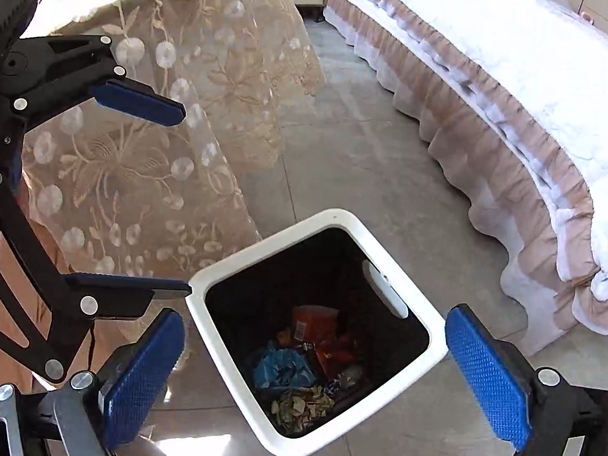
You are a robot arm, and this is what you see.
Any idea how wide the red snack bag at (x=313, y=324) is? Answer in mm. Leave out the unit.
69

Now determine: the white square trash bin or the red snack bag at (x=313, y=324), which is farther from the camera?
red snack bag

